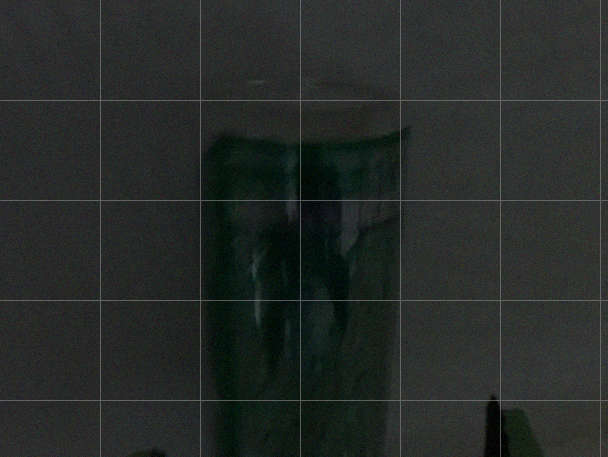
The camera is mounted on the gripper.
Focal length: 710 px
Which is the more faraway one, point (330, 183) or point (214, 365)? Point (214, 365), it's more distant.
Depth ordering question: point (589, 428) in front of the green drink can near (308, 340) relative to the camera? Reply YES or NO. NO
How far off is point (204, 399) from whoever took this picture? Maybe 229 mm.
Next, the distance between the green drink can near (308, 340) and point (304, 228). About 31 mm apart.
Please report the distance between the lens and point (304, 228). The depth is 174 mm.
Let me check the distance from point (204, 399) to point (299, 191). Approximately 92 mm.
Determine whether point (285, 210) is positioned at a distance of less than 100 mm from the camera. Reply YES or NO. NO
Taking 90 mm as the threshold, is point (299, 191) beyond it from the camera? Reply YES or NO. YES
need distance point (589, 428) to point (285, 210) Straight line: 188 mm.
